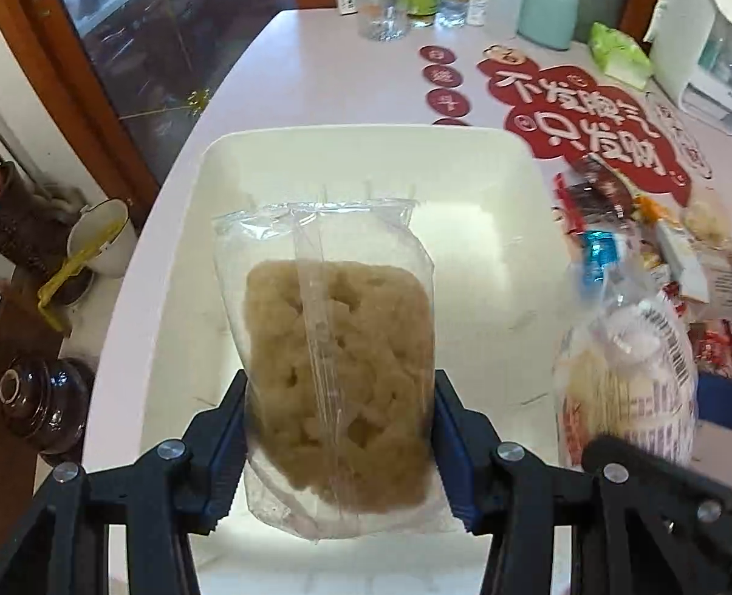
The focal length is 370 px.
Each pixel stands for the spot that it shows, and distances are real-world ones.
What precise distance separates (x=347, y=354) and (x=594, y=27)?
0.784 metres

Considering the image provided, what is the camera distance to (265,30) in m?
0.500

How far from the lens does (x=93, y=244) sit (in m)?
0.956

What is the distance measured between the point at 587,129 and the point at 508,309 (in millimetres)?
309

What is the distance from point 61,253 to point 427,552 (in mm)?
1302

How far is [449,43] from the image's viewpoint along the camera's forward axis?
47.2 centimetres

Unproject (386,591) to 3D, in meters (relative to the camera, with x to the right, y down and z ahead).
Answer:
(0.016, 0.173, 0.170)

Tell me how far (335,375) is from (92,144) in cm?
116.7

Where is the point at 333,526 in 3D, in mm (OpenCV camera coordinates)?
(-8, 64, 91)

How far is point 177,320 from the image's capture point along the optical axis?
0.197 metres

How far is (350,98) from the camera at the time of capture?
395mm

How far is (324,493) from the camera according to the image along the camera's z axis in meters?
0.091

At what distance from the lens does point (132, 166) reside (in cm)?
97.4

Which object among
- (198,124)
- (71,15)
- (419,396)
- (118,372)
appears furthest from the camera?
(71,15)

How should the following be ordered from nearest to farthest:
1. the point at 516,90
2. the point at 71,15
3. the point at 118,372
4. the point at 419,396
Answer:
the point at 419,396 → the point at 118,372 → the point at 516,90 → the point at 71,15

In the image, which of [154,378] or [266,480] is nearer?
[266,480]

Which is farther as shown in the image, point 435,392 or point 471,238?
point 471,238

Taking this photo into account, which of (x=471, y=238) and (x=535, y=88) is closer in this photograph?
(x=471, y=238)

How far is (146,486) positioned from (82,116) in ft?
3.778

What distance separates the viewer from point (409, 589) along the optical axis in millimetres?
172

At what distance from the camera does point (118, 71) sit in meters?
0.675

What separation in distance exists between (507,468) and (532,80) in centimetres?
54.0

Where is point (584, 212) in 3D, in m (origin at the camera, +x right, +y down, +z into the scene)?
(0.208, -0.078, 0.305)
